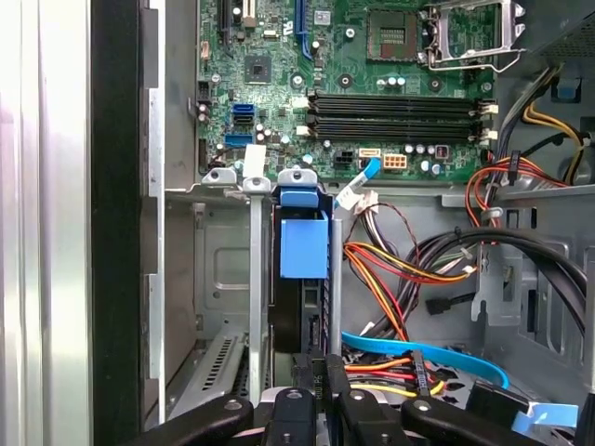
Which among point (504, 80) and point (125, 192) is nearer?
point (125, 192)

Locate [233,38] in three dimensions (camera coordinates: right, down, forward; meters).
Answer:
(-0.052, -0.155, 0.299)

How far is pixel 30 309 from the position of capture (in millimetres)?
319

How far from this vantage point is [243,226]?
320 mm

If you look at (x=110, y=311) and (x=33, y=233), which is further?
(x=33, y=233)

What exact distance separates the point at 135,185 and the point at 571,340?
0.848 ft

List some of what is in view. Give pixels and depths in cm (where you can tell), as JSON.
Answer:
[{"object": "disk", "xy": [302, 252], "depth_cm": 16.6}, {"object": "light-blue cable", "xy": [425, 348]}]

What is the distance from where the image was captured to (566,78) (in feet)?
1.05

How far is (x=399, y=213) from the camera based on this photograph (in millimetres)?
318

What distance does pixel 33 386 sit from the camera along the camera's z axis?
32.1 cm

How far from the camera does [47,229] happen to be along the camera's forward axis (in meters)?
0.32

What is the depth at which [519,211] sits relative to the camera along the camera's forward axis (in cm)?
27.7

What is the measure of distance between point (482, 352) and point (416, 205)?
0.469 ft

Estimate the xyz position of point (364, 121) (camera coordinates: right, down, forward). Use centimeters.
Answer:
(5.5, -8.8, 30.1)

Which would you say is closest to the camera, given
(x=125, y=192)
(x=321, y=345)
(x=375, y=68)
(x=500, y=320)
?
(x=125, y=192)

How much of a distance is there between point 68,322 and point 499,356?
37.0 cm

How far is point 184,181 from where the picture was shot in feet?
0.90

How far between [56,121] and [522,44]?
0.39m
